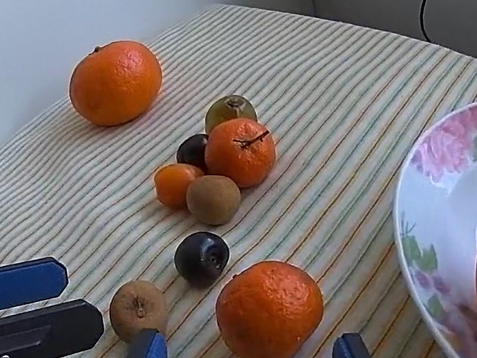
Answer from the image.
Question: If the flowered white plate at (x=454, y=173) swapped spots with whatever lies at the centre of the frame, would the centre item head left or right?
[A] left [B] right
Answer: [B]

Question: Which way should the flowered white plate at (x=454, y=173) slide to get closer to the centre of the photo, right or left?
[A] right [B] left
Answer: [B]

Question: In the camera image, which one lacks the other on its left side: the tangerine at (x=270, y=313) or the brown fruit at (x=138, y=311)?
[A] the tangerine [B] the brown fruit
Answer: [B]

